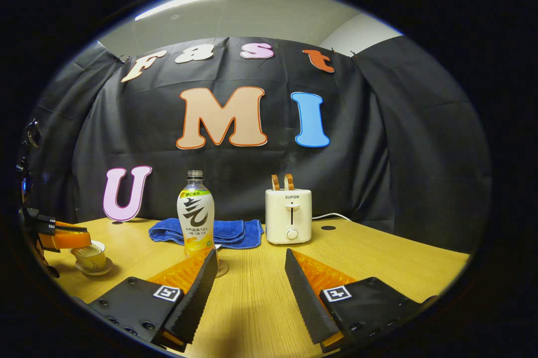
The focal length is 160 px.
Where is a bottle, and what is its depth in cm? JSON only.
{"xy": [196, 203], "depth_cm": 21.8}
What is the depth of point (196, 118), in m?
0.572
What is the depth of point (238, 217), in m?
0.604
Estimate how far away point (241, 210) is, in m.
0.604
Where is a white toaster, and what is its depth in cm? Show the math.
Location: (288, 203)
Opposite edges: (265, 216), (311, 216)
Span in the image = 311 - 265 = 46 px
Physical span: about 11.5 cm
Depth = focal length * physical span / span in the image = 160 * 11.5 / 46 = 40.0 cm
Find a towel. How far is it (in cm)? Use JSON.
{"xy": [235, 234], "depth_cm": 41.1}
